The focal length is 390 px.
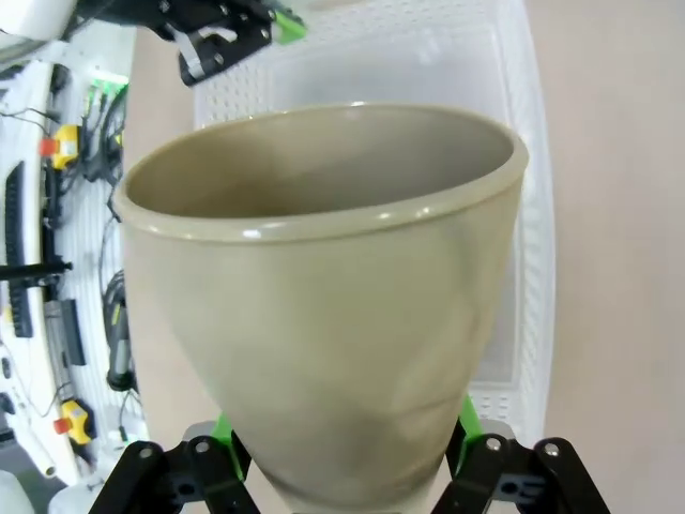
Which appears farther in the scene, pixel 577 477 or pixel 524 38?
pixel 524 38

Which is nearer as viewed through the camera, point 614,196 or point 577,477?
point 577,477

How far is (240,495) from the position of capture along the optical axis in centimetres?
8.2

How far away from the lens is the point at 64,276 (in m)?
0.713

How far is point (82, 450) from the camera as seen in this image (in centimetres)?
75.2

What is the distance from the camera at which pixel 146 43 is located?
0.380 meters

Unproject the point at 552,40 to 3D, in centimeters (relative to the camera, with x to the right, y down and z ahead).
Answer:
(14.7, -16.4, 21.7)

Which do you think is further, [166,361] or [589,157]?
[166,361]

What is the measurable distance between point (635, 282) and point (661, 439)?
0.407 ft

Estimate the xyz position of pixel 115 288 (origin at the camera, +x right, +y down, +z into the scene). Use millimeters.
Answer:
(-411, 35, 601)

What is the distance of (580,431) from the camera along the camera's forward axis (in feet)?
0.738

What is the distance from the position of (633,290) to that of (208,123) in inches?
12.10

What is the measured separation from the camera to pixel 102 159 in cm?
57.4

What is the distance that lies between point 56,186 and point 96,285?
0.240 m

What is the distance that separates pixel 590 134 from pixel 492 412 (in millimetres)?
205

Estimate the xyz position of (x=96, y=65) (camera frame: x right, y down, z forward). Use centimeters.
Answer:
(-42.7, -34.5, 49.7)

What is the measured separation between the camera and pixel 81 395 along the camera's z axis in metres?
0.729

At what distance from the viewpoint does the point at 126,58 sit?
534 millimetres

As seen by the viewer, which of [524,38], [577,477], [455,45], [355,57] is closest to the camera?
[577,477]

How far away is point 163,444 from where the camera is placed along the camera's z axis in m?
0.397

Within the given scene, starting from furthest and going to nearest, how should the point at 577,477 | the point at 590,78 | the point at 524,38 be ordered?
the point at 590,78 > the point at 524,38 > the point at 577,477

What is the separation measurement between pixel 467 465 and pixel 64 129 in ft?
2.835

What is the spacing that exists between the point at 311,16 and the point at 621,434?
1.366 ft
